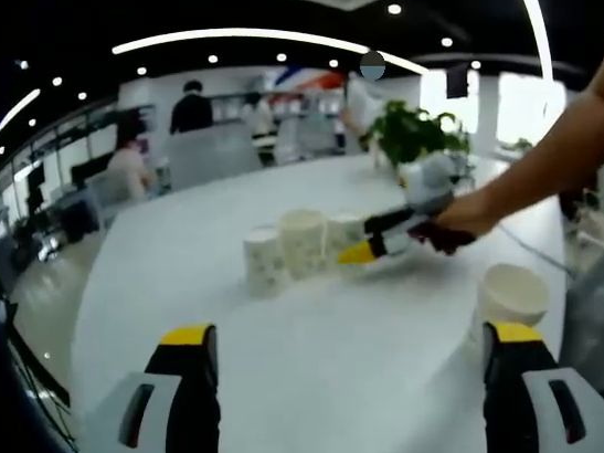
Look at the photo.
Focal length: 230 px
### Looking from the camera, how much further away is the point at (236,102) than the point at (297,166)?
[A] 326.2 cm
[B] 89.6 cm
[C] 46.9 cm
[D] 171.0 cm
A

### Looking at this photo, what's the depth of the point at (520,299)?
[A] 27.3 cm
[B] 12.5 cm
B

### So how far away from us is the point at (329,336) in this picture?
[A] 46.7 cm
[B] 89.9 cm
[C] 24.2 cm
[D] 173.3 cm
C

